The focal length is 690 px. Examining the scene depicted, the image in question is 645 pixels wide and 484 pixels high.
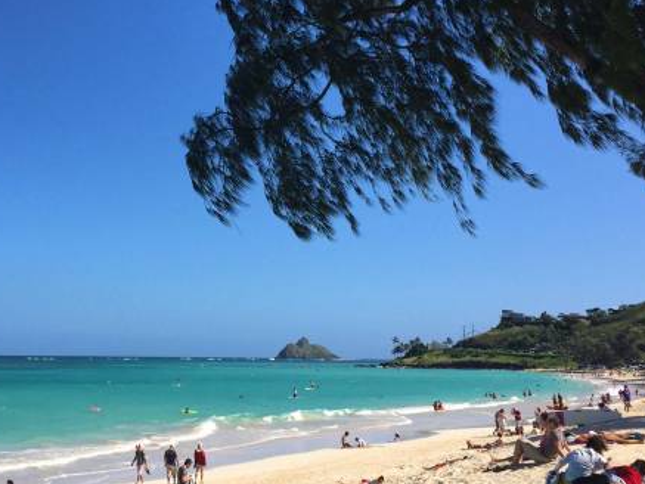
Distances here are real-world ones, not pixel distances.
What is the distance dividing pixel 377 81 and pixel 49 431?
1321 inches

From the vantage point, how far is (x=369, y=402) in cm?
6275

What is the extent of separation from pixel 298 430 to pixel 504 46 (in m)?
33.1

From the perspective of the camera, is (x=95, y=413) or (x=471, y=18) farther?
(x=95, y=413)

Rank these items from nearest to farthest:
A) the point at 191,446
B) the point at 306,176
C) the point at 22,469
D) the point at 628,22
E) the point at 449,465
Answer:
the point at 628,22 < the point at 306,176 < the point at 449,465 < the point at 22,469 < the point at 191,446

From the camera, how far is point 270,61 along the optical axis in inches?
272

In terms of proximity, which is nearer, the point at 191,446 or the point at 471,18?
the point at 471,18

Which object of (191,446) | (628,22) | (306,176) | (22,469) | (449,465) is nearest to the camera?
(628,22)

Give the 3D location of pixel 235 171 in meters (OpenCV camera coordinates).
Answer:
(-0.89, -0.71, 6.94)

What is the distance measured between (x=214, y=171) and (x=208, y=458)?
2201 cm

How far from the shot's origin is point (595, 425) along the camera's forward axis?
78.2ft

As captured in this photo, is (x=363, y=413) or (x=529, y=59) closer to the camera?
(x=529, y=59)

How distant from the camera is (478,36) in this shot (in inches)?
281

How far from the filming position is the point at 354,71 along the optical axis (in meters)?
6.81

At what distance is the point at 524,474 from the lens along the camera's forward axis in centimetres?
1323

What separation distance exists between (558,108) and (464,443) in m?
23.1

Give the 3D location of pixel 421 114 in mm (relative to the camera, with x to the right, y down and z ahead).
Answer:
(959, -1261, 6976)

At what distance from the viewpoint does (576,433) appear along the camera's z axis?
22.1 m

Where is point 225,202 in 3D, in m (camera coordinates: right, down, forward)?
(-1.00, -0.40, 7.00)

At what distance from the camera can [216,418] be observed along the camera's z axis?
43.8 meters

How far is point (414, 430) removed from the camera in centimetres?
3676

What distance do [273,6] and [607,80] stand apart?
3182 mm

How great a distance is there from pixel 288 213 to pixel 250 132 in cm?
90
